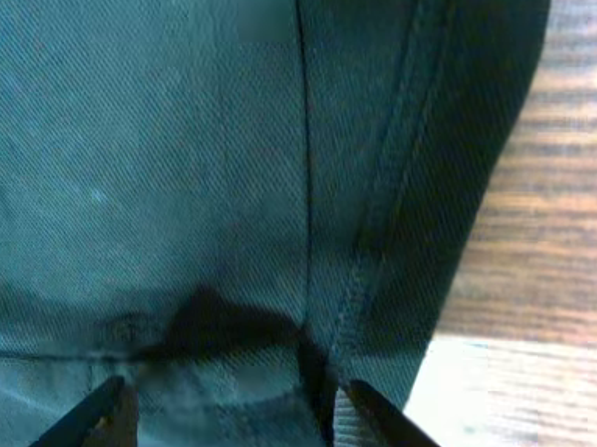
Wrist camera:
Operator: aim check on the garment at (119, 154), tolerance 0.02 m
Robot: No.
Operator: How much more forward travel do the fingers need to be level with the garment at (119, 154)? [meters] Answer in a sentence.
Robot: Ignoring sideways offset, the garment at (119, 154) is ahead of the fingertips along the gripper's axis by 0.031 m.
